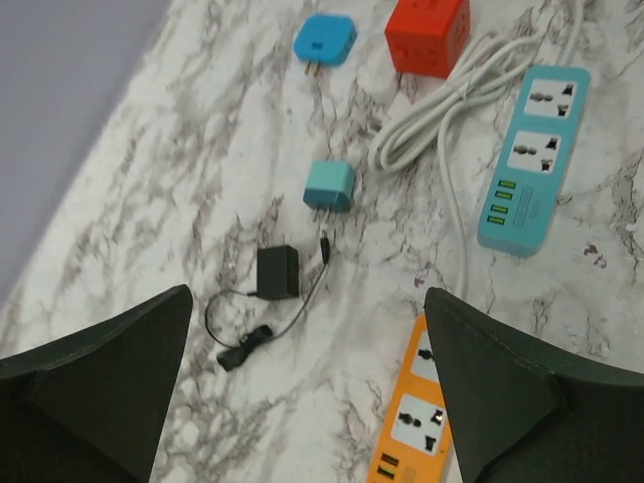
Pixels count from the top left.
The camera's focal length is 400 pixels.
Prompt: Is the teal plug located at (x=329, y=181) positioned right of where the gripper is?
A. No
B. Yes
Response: B

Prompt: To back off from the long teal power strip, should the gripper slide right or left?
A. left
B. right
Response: A

